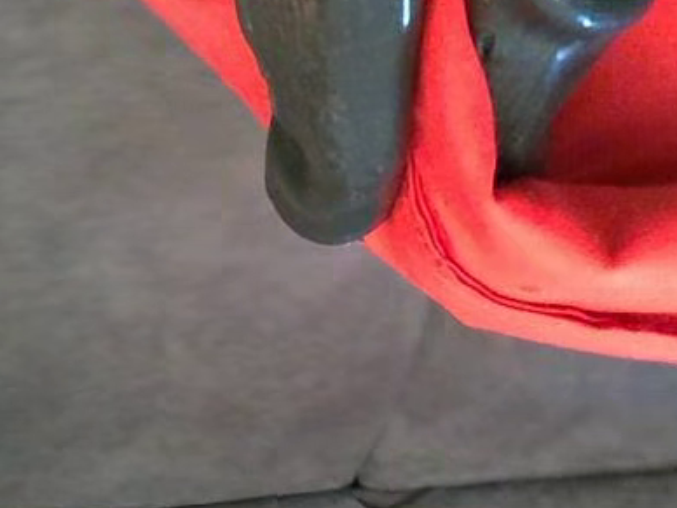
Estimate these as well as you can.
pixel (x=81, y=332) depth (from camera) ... 43.7 cm.
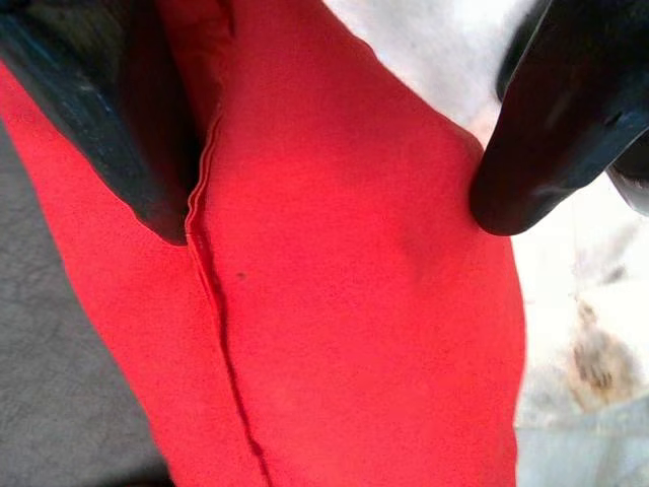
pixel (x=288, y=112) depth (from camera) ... 7.3 cm.
